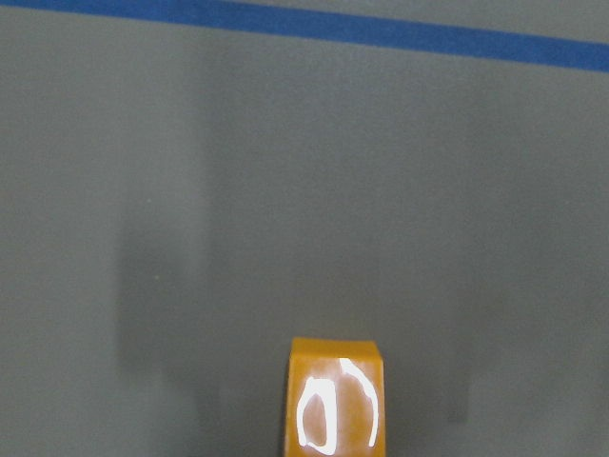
Input: Kindly provide the distance between point <13, 18> and point <533, 319>.
1) 377 mm
2) 223 mm
3) 132 mm
4) 78 mm
Output: 2) 223 mm
Input: Guess how far point <13, 18> is from the lens.
1) 235 mm
2) 503 mm
3) 344 mm
4) 160 mm
Output: 4) 160 mm
Input: What distance is point <524, 268> from the camera at?
1) 776 mm
2) 358 mm
3) 76 mm
4) 165 mm
Output: 4) 165 mm
Input: Depth estimate for point <533, 319>, please.
1) 166 mm
2) 82 mm
Output: 1) 166 mm
